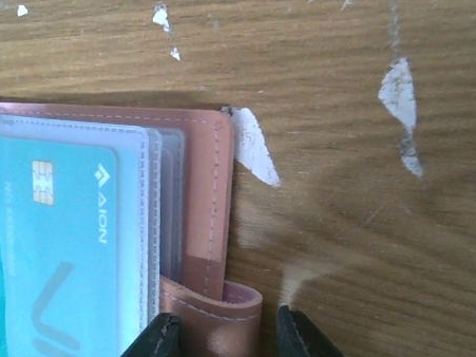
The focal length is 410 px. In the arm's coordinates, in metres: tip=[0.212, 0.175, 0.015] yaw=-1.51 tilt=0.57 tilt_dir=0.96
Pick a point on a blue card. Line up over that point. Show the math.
Blue card: pixel (50, 191)
Where the gripper would land: (230, 334)
Gap right in the image ≈ -0.045 m
Gap up in the image ≈ 0.033 m
Image right, in the arm's axes = (cos(yaw), sin(yaw)) = (cos(-1.51), sin(-1.51)) = (0.061, -0.998)
Image up, in the arm's axes = (-sin(yaw), cos(yaw)) = (0.998, 0.061)
Move = gap right * image right + gap up * image up = -0.045 * (0.061, -0.998) + 0.033 * (0.998, 0.061) = (0.030, 0.047) m
Target = tip + move = (0.212, 0.175) + (0.030, 0.047) = (0.242, 0.222) m
Distance to move = sqrt(0.030^2 + 0.047^2) = 0.056 m
Lined up to begin with (within 0.02 m)? 0.056 >= 0.02, so no
